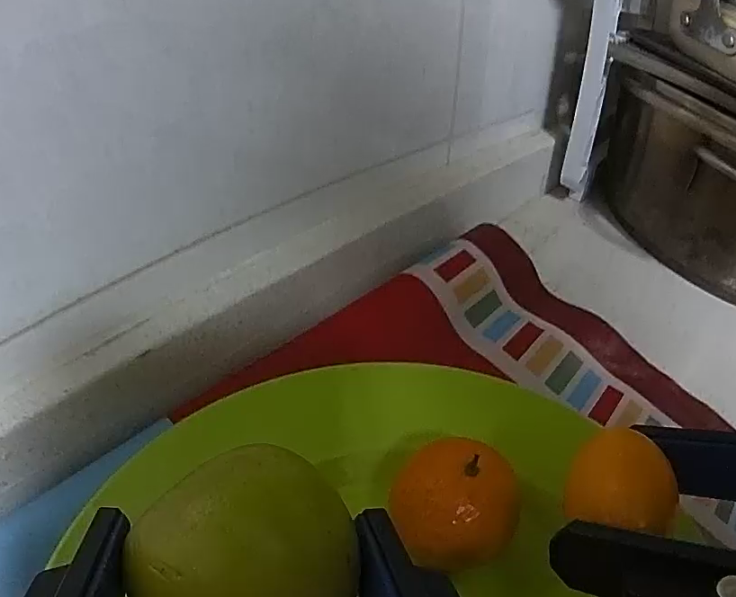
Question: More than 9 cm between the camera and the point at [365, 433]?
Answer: Yes.

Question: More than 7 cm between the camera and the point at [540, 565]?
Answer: Yes.

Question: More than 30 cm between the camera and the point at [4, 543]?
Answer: No.

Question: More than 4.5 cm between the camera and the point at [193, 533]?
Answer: Yes.

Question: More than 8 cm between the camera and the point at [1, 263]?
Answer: Yes.

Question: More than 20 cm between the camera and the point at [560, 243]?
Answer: Yes.

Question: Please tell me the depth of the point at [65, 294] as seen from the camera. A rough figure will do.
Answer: 15 cm.

